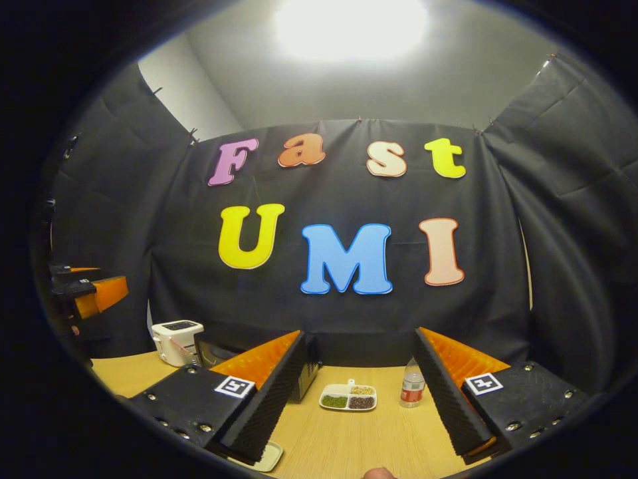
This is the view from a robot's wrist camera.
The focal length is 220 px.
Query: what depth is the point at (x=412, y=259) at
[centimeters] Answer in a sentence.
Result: Relative to the camera, the point at (x=412, y=259) sits at a depth of 82 cm.
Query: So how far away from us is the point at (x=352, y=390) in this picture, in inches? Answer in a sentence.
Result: Relative to the camera, the point at (x=352, y=390) sits at a depth of 20 in.
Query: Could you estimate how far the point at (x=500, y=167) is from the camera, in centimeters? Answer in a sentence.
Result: The distance between the lens and the point at (x=500, y=167) is 77 cm.
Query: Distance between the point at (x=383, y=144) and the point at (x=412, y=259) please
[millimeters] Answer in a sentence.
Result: The distance from the point at (x=383, y=144) to the point at (x=412, y=259) is 747 mm.
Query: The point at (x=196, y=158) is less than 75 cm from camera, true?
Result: No
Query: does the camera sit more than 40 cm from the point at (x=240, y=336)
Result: Yes
